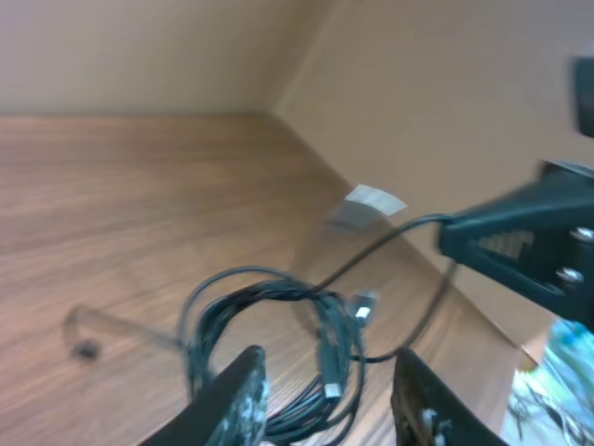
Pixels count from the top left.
Query: Which is nearer to us in this shot, the surface at (x=520, y=167) or the surface at (x=109, y=266)?
Result: the surface at (x=109, y=266)
Query: Tell me the distance from the camera to the surface at (x=251, y=258).
Result: approx. 60.9 cm
Query: Is the surface at (x=312, y=359) more distant from the camera than 90 cm? (yes/no)
Result: no
Query: depth of the surface at (x=20, y=45)
Result: approx. 54.6 cm
Query: Give me the range from the camera to the surface at (x=348, y=214).
Result: approx. 84.7 cm
